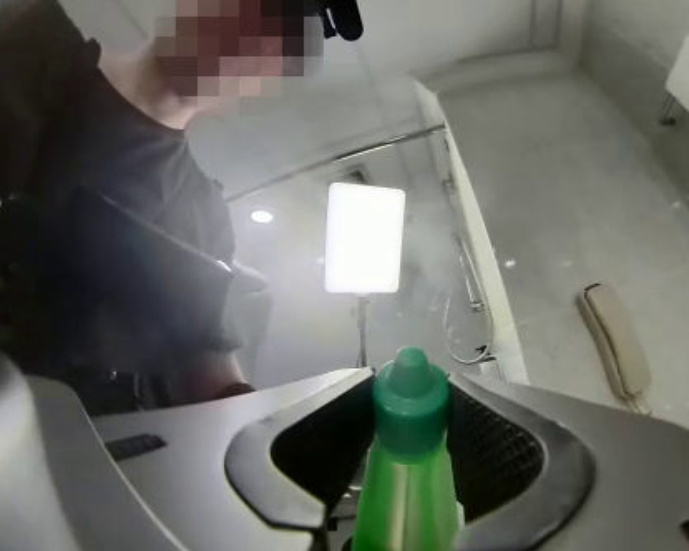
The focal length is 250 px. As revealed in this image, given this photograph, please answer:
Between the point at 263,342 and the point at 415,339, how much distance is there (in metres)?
1.01

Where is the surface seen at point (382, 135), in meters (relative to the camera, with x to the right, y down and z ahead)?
(0.145, -0.615, 0.995)

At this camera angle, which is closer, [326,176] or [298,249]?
[326,176]

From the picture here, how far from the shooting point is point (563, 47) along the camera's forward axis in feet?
1.47

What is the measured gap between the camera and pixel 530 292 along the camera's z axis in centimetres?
41.3

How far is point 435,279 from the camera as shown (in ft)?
3.48

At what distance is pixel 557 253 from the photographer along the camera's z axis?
1.317 feet

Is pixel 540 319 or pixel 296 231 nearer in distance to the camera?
pixel 540 319

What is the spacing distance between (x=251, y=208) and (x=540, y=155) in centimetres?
147.8

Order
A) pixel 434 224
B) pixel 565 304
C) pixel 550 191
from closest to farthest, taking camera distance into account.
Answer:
pixel 565 304 < pixel 550 191 < pixel 434 224

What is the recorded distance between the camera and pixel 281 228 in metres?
1.68

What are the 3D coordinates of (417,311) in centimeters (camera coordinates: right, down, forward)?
(30.9, 16.0, 105.8)

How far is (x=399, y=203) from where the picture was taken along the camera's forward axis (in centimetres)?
91.1

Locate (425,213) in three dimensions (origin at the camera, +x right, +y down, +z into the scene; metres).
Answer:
(0.406, -0.315, 1.201)

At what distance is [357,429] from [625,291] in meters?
0.58

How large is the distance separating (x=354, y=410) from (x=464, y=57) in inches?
41.21

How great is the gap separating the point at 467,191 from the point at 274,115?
821 mm

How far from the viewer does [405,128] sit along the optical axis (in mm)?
950

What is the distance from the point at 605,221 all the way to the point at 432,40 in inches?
30.84

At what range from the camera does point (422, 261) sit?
1124 mm

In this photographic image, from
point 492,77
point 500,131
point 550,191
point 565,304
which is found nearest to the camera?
point 565,304

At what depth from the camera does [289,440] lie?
0.07 meters

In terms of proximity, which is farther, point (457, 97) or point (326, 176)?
point (326, 176)
